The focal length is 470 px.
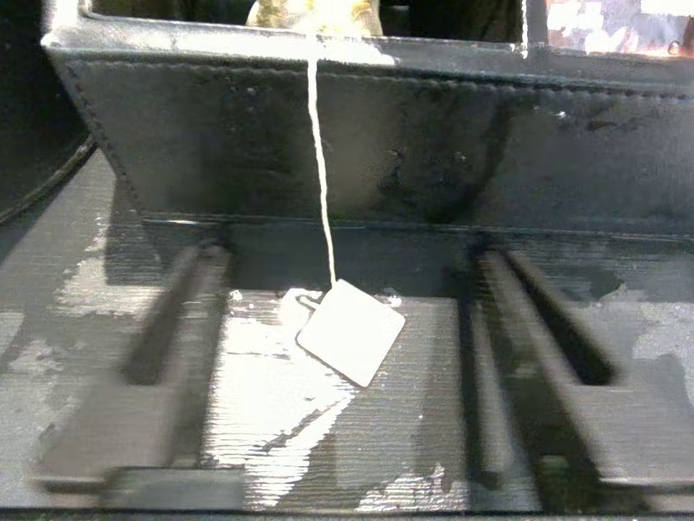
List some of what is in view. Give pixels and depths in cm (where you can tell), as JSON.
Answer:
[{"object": "black tray", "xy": [499, 145], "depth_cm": 10.0}, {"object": "tea bag", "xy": [315, 14]}]

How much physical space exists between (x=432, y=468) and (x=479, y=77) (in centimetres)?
8.7

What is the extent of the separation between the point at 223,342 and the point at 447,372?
0.189 ft

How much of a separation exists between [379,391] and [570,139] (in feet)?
0.233

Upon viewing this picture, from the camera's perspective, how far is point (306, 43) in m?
0.078

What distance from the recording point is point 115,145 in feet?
0.310

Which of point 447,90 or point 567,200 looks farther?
point 567,200

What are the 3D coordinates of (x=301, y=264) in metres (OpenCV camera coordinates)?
(-0.012, 0.001, 0.124)

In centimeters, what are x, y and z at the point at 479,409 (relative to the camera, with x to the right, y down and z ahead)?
(3.3, 3.8, 12.1)

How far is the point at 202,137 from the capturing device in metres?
0.094

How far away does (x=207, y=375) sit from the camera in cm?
11.3

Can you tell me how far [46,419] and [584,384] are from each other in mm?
134

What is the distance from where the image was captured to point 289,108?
3.45 inches

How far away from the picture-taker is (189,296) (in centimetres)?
11.8

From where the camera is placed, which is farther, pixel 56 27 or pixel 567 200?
pixel 567 200

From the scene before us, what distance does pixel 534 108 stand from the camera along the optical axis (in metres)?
0.091

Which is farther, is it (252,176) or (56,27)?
(252,176)

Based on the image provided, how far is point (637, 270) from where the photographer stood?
140 mm
